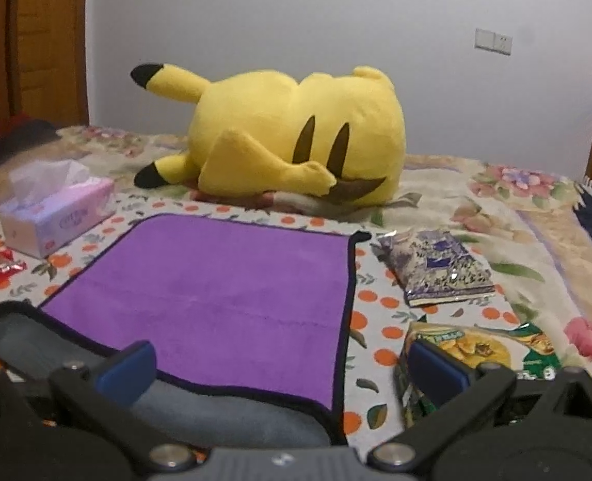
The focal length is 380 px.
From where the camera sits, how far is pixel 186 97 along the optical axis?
641 mm

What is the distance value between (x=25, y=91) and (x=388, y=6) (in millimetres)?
1626

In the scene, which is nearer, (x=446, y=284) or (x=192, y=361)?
(x=192, y=361)

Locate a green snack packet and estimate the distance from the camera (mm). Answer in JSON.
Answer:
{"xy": [489, 349], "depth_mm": 263}

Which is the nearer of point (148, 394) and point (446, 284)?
point (148, 394)

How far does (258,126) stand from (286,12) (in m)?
1.17

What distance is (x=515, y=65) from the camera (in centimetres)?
133.3

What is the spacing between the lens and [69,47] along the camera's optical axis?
149.7 cm

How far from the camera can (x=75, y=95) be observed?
163.7 cm

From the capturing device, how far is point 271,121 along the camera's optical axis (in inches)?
23.51

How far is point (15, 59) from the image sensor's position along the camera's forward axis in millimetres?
731

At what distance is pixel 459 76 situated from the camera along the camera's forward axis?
4.654 feet

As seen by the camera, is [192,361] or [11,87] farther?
[11,87]

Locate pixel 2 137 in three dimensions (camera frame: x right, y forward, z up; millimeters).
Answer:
(-729, 721, 268)

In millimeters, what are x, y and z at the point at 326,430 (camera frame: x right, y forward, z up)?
(19, 211, -114)

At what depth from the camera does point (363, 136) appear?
1.874 feet

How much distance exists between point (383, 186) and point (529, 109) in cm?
128.8

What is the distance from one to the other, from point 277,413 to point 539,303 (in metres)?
0.37
